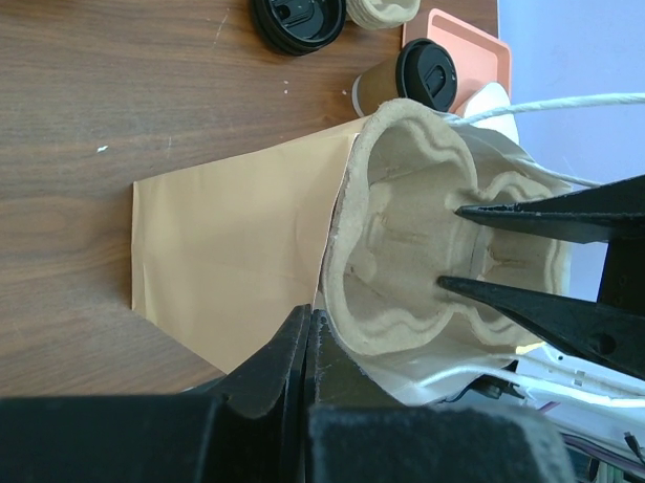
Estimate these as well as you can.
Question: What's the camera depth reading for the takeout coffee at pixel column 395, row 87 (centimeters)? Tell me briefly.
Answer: The camera is 42.7 centimeters from the takeout coffee at pixel column 395, row 87.

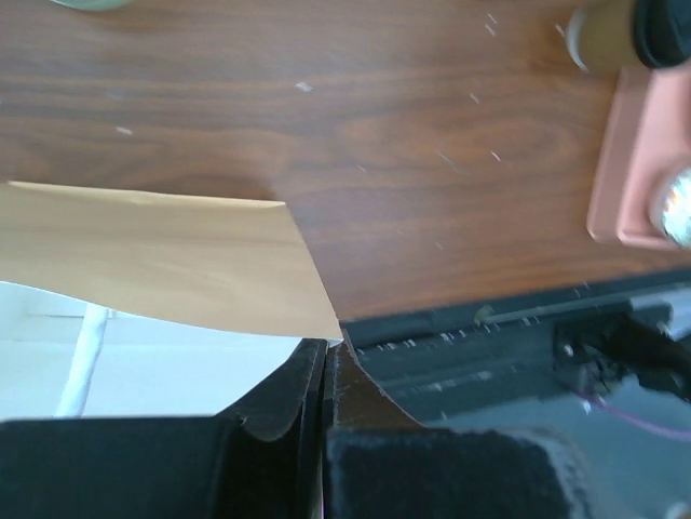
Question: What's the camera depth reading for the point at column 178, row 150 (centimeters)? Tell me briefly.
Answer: The camera is 35.0 centimeters from the point at column 178, row 150.

